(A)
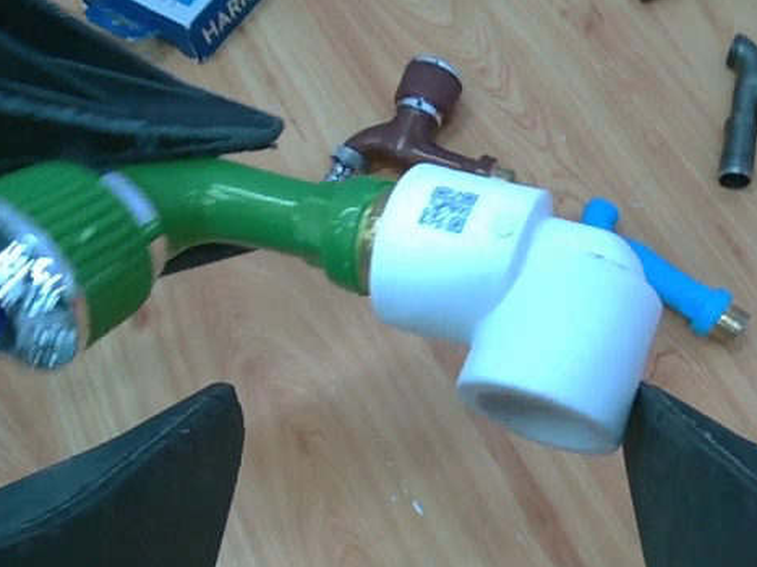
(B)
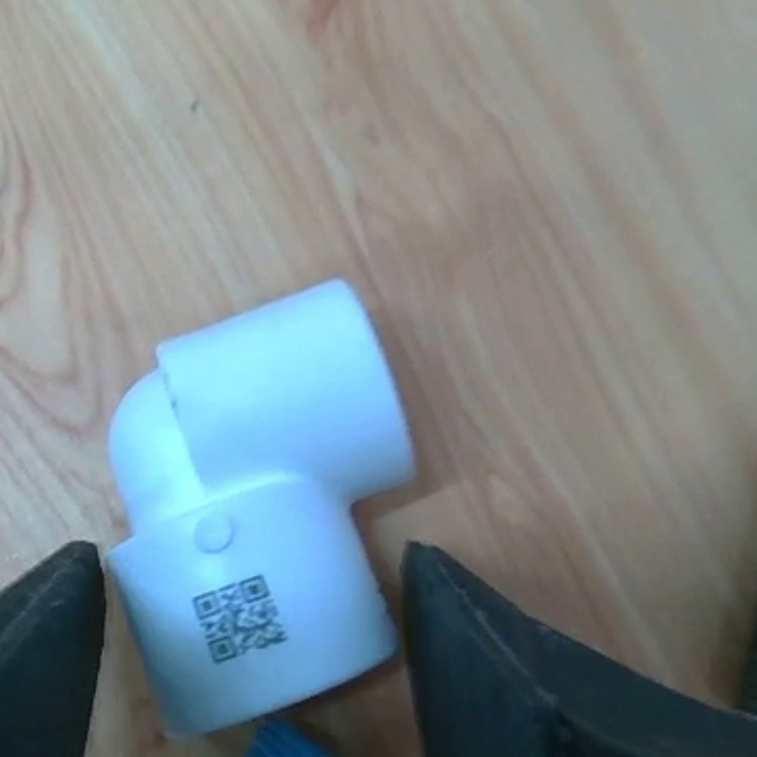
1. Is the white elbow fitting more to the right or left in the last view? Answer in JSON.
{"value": "left"}
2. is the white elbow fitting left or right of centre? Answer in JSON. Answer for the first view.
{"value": "right"}
